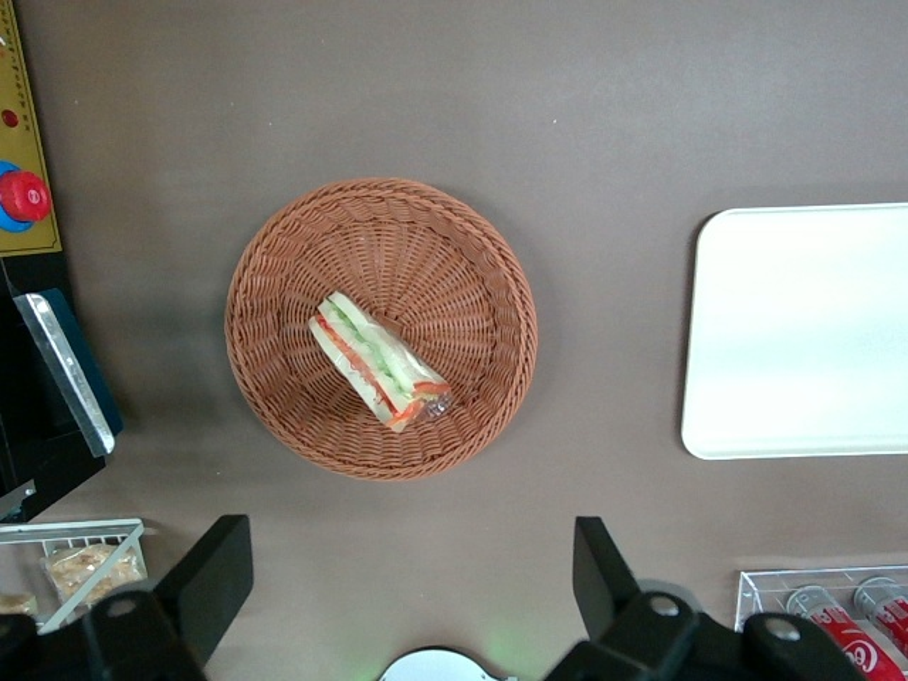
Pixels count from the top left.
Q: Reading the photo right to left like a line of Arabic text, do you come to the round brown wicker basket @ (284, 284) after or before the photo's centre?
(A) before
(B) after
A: B
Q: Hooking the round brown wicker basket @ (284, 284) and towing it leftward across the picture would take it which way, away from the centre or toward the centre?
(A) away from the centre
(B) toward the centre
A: A
